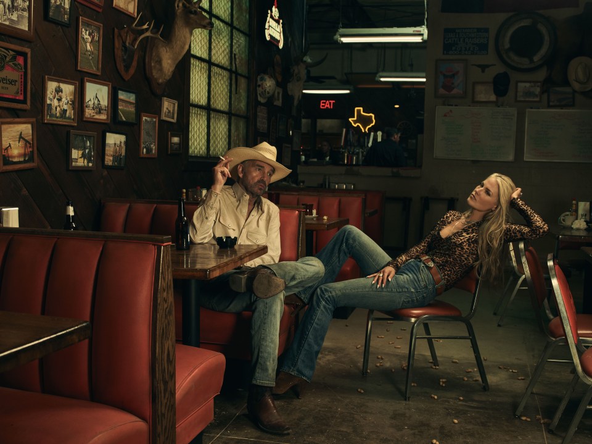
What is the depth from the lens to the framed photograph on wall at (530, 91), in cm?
800.8
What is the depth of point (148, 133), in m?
4.676
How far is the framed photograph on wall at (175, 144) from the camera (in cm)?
513.3
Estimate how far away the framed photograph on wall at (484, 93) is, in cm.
811.7
